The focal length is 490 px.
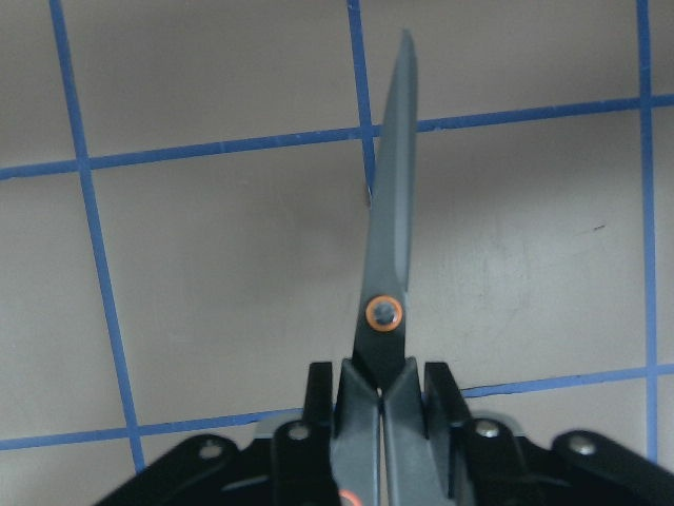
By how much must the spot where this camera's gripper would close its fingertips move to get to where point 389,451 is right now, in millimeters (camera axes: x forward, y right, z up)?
(-20, 2, 1)

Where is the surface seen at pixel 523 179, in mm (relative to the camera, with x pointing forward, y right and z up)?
(422, 158, 62)

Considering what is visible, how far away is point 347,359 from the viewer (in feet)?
0.49

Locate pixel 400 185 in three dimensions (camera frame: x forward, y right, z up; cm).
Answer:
(15.2, 1.8, 2.1)

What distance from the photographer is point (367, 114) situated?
0.41m

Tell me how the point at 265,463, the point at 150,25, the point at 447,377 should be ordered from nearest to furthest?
the point at 265,463 → the point at 447,377 → the point at 150,25

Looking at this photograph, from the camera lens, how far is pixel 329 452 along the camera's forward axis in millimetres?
109

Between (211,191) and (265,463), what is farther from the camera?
(211,191)

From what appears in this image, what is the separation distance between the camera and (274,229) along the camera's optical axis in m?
0.42

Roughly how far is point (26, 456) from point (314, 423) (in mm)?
450

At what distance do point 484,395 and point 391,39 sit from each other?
32.3cm

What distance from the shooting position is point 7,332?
428mm

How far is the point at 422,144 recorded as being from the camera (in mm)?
416

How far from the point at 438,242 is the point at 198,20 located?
274mm

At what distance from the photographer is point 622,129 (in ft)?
1.37

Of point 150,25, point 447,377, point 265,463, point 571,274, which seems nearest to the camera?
point 265,463

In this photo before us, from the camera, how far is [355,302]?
16.98 inches

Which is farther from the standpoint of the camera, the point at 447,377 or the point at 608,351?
the point at 608,351

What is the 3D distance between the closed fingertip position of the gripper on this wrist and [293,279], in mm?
275

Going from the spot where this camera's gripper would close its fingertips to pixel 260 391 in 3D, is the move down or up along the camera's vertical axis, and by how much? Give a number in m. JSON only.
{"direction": "down", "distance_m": 0.068}

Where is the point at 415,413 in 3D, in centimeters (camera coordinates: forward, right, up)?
(14.2, 2.1, -4.7)

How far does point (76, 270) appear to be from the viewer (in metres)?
0.42

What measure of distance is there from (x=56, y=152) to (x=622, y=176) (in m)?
0.49

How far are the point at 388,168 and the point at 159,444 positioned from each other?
39.8 cm

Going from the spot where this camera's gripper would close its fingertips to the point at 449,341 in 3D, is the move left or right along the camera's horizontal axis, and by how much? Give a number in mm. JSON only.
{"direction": "right", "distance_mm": 84}

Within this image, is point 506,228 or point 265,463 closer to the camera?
point 265,463

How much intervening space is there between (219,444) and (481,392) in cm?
37.8
